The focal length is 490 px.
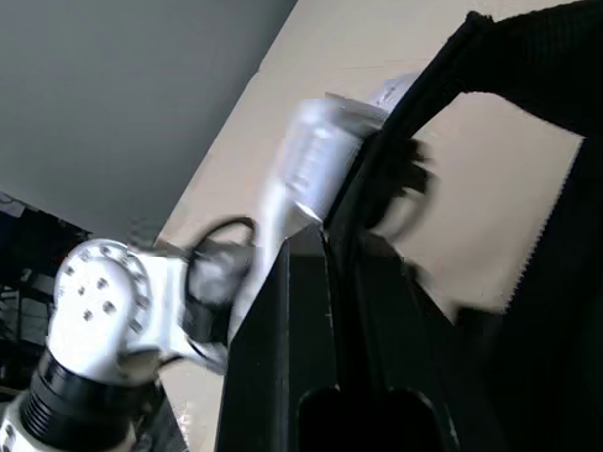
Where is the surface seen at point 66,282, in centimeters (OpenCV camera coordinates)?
(-11.5, 2.8, 23.4)

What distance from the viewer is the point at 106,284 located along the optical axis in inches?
9.06

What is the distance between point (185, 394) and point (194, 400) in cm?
1.8

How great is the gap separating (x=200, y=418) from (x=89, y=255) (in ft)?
0.728

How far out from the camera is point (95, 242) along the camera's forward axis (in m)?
0.243

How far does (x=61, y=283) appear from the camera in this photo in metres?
0.237

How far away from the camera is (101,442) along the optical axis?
248mm

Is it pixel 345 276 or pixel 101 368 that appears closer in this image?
pixel 345 276

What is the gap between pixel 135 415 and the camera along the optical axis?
26.1cm

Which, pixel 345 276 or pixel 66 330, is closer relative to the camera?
pixel 345 276

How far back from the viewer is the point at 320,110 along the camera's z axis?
0.136 metres

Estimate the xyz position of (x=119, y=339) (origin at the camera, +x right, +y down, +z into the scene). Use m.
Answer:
(-0.086, 0.053, 0.228)

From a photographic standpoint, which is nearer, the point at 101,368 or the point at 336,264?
the point at 336,264

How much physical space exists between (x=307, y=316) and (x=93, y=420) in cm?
21.9

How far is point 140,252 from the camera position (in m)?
0.235

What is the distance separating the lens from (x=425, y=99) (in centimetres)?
8.7

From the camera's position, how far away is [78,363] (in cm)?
23.2

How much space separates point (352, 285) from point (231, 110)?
27.59 inches

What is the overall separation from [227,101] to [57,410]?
572mm

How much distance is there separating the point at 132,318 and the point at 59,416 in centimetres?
6.4

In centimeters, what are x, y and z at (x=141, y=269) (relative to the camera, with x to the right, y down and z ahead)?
(-7.6, 2.1, 23.0)
